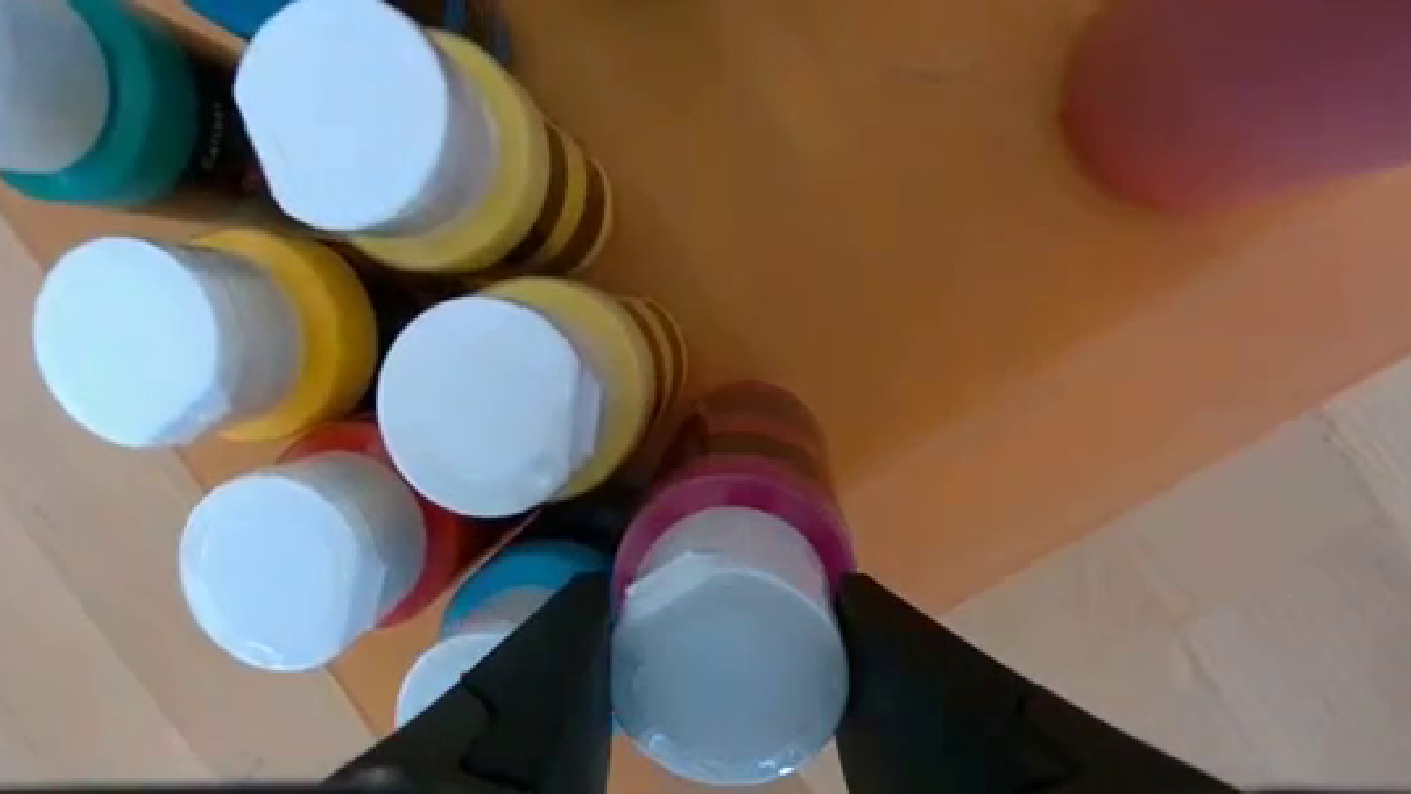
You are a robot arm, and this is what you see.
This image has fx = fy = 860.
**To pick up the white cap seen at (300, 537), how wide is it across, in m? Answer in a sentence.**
To grasp the white cap seen at (300, 537), the gripper must open about 0.031m.

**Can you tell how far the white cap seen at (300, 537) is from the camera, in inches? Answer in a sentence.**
The white cap seen at (300, 537) sits 4.3in from the camera.

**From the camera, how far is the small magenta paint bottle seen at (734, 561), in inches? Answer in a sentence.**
The distance between the lens and the small magenta paint bottle seen at (734, 561) is 3.6in.

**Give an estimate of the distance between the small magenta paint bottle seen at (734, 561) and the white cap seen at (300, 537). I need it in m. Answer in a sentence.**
Going straight from the small magenta paint bottle seen at (734, 561) to the white cap seen at (300, 537) covers 0.057m.

